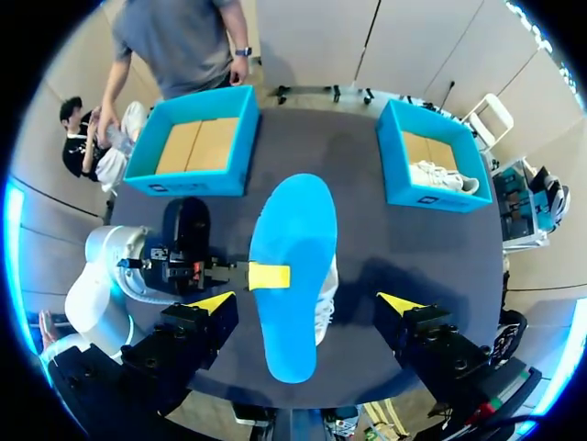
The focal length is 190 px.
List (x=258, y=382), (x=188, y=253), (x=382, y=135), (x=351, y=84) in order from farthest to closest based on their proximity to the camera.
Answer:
(x=351, y=84) > (x=382, y=135) > (x=258, y=382) > (x=188, y=253)

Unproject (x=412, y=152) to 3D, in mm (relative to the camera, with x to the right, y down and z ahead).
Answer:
(368, -254, 567)

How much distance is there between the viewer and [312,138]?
0.56 m

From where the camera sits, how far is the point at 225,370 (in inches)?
16.07

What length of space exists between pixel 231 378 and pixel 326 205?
22.21 inches

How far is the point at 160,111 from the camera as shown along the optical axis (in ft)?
1.42

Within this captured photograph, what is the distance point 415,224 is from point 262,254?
50.2cm

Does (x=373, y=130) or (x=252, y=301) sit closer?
(x=252, y=301)

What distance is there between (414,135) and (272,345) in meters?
0.76

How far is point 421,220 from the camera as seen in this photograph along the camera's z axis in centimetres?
52.6

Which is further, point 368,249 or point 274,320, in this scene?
point 368,249

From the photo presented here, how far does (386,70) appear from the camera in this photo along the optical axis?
3.948 feet

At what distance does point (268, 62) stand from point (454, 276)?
1785 millimetres

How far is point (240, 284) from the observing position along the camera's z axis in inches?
6.57

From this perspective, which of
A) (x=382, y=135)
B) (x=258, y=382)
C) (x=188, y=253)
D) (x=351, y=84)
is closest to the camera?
(x=188, y=253)

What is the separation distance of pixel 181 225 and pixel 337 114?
61.4cm

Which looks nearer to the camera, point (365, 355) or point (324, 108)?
point (365, 355)

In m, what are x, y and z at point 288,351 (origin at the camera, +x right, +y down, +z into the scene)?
(-0.020, 0.142, 0.185)

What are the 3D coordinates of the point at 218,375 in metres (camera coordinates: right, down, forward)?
(-0.261, 0.444, 0.403)

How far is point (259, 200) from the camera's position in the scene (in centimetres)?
51.0

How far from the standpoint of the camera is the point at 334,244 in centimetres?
19.9

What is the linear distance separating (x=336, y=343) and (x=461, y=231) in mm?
564

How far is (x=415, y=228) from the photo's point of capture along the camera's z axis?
51.9 centimetres
